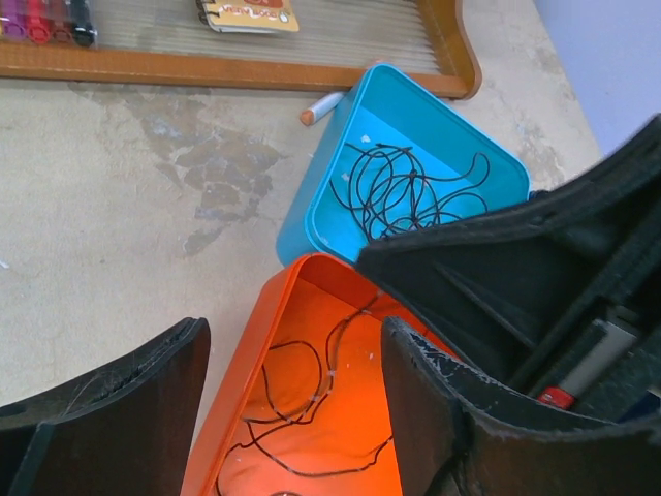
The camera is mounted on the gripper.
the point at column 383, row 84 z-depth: 38.9 cm
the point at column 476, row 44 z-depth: 55.1 cm
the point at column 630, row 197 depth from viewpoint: 12.8 cm
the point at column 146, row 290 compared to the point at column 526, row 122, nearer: the point at column 146, row 290
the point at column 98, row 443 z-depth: 7.0 cm
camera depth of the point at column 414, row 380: 10.1 cm
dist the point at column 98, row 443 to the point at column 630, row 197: 14.3 cm
